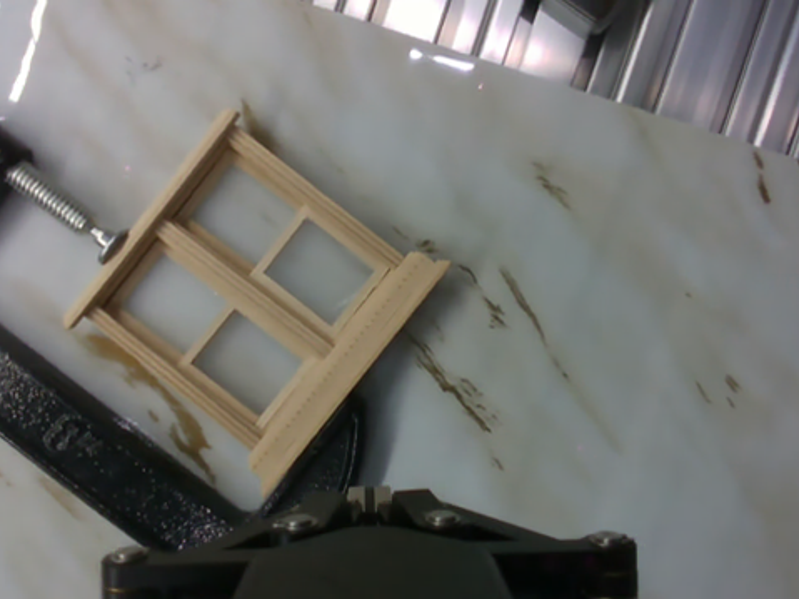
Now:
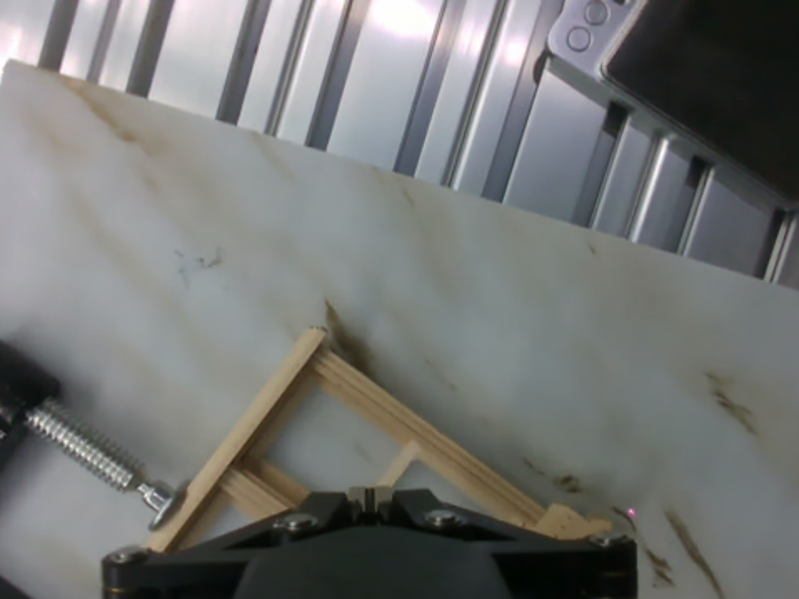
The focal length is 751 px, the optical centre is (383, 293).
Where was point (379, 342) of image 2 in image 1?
[283, 132]
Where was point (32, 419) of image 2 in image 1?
[10, 175]
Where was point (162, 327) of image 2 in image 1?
[114, 116]
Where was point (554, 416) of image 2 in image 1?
[417, 192]
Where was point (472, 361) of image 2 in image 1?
[355, 148]
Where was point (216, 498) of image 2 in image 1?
[154, 245]
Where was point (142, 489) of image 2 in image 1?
[94, 232]
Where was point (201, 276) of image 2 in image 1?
[145, 76]
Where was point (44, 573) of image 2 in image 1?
[18, 307]
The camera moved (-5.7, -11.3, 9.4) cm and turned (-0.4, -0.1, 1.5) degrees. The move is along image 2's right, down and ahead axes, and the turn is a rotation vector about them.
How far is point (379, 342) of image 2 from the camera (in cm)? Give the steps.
Match in image 1: (283, 132)
Lens distortion: small
With the camera's turn undone = (283, 132) rotated by (0.4, 0.1, -1.5) degrees = (280, 129)
Parallax in y = 129 - 342 = -213 px
Pixels from centre = 129 - 293 = -164 px
Depth = (focal length * move down - pixels from centre * move ahead) / parallax = (751 * (-11.3) - (-164) * 9.4) / (-213) = (-8486.3 - (-1541.6)) / (-213) = -6944.7 / (-213) = 32.6 cm
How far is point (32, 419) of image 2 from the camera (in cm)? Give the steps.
Match in image 1: (10, 175)
Lens distortion: small
With the camera's turn undone = (10, 175) rotated by (0.4, 0.1, -1.5) degrees = (8, 180)
Parallax in y = 180 - 419 = -239 px
Pixels from centre = 180 - 293 = -113 px
Depth = (focal length * move down - pixels from centre * move ahead) / parallax = (751 * (-11.3) - (-113) * 9.4) / (-239) = (-8486.3 - (-1062.2)) / (-239) = -7424.1 / (-239) = 31.1 cm
